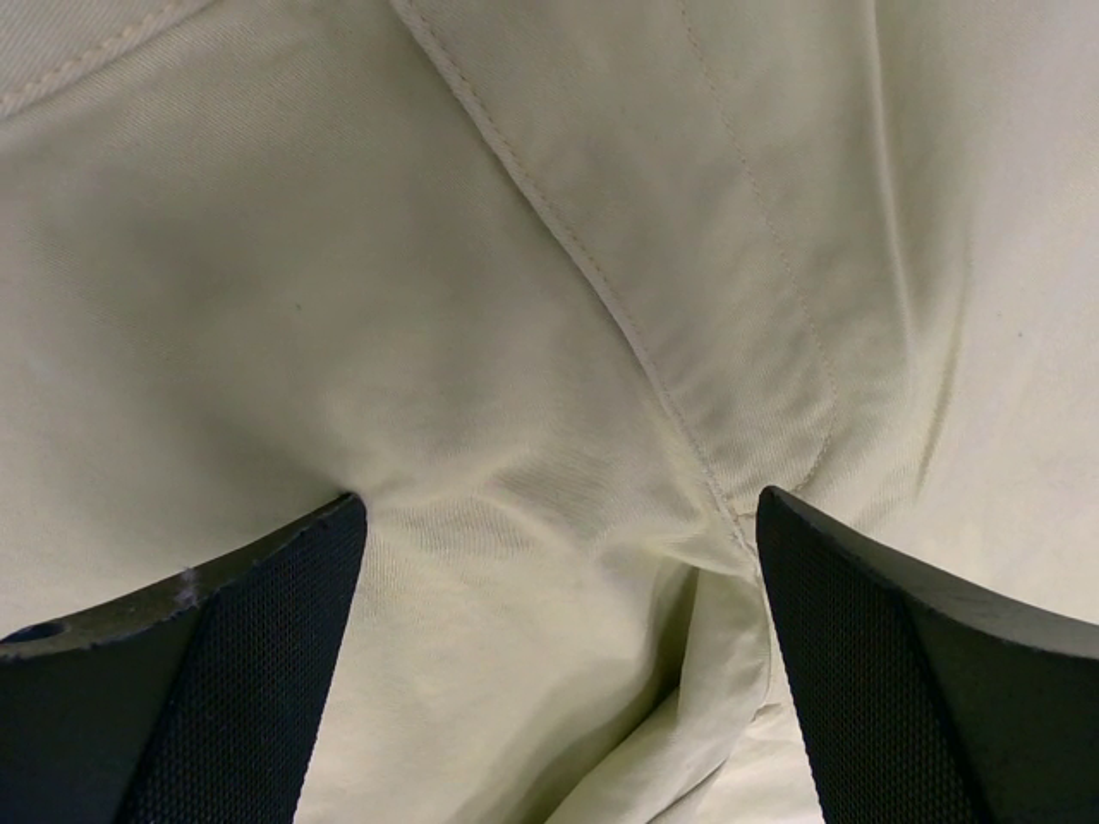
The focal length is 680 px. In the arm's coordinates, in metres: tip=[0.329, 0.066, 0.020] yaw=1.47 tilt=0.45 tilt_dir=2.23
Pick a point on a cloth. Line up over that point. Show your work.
Cloth: at (558, 275)
Going straight down, the gripper lands at: (539, 476)
Offset right in the picture ≈ 0.006 m
Offset up in the picture ≈ 0.047 m
Picture right, in the arm's axes = (cos(yaw), sin(yaw)) = (cos(1.47), sin(1.47)) = (0.101, 0.995)
Picture up, in the arm's axes = (-sin(yaw), cos(yaw)) = (-0.995, 0.101)
Move = offset right × picture right + offset up × picture up = 0.006 × (0.101, 0.995) + 0.047 × (-0.995, 0.101) = (-0.046, 0.011) m
Target = tip + move = (0.329, 0.066) + (-0.046, 0.011) = (0.283, 0.077) m
Length of the move = √((-0.046)² + 0.011²) = 0.047 m
Already lined up (within 0.02 m)? 0.047 ≥ 0.02, so no
